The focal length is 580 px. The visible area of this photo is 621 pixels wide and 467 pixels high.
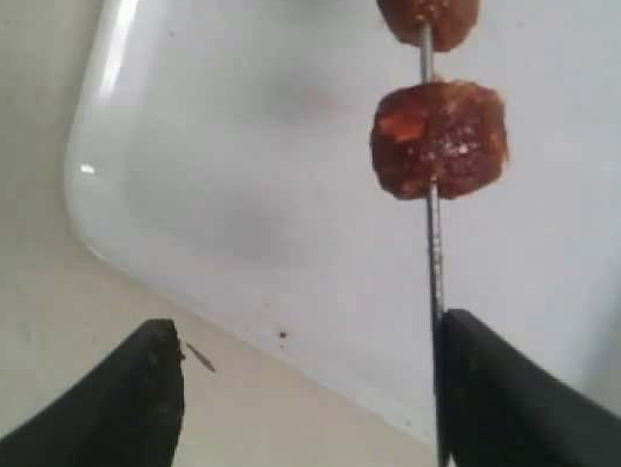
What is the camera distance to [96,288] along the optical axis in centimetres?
21.5

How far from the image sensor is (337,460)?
0.589 ft

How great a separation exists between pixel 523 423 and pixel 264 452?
4.94 inches

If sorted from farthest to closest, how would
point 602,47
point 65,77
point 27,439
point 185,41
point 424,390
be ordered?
1. point 65,77
2. point 185,41
3. point 424,390
4. point 602,47
5. point 27,439

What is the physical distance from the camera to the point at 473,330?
0.11m

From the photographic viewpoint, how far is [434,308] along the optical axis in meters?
0.12

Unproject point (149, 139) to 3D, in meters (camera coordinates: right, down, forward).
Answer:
(-0.056, -0.033, 0.199)

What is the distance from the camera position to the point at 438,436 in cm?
12.0

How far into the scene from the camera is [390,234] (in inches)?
6.55

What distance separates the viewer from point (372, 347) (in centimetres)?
17.1

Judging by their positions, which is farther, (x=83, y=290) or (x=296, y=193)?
(x=83, y=290)

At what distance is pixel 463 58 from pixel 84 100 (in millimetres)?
129

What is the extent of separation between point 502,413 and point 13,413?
0.21m

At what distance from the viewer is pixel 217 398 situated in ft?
0.64

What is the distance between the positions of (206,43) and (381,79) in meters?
0.06

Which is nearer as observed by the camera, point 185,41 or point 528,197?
point 528,197

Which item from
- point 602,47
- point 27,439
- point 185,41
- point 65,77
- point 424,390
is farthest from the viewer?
point 65,77

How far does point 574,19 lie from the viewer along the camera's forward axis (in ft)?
0.47

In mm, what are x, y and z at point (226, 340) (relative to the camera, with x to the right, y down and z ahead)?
(-27, 35, 193)

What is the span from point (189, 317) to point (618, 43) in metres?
0.15

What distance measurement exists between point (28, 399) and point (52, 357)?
0.02 m

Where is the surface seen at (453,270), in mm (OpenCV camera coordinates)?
(39, 10, 160)

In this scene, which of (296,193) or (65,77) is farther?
(65,77)
